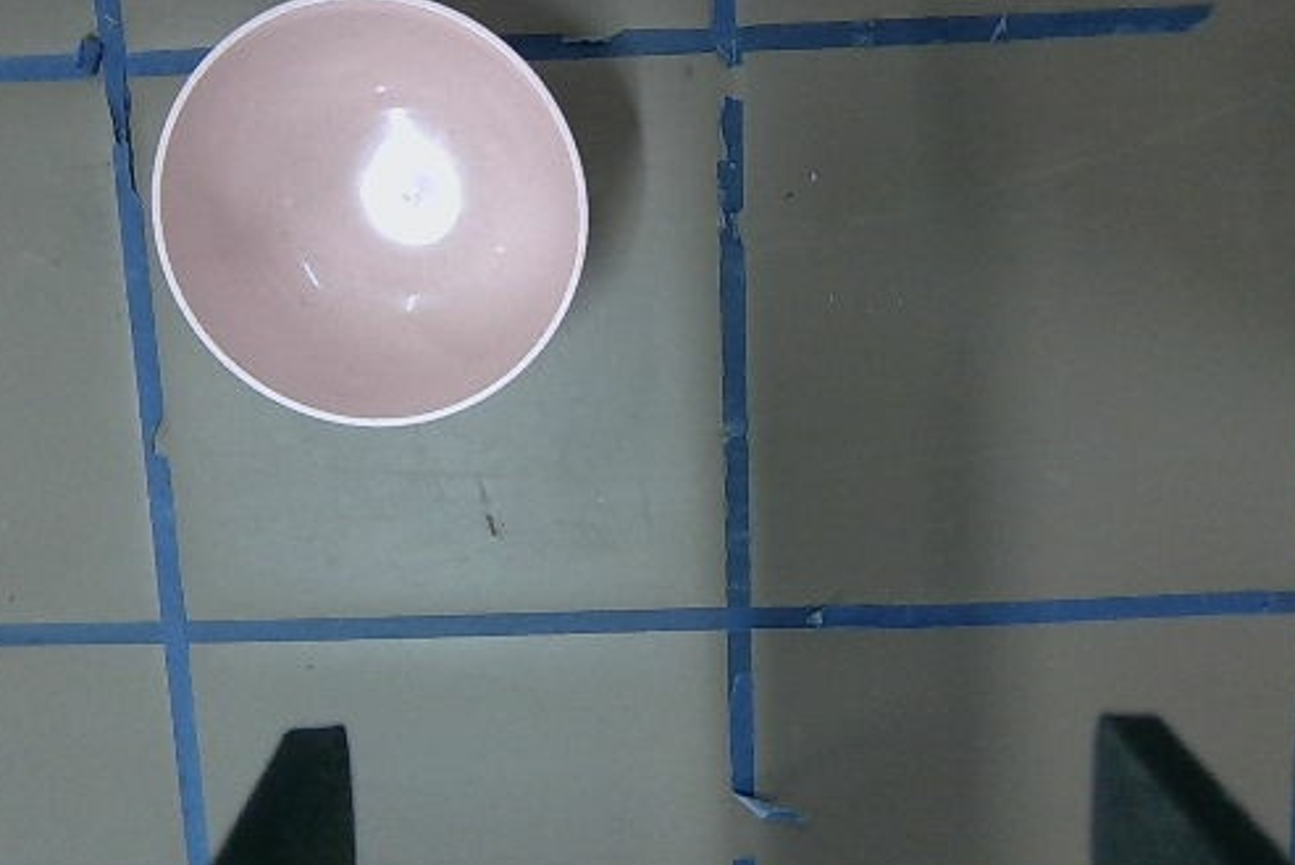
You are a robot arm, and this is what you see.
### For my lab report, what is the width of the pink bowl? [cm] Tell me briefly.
14.7 cm or so.

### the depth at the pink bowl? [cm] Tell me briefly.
47.7 cm, roughly.

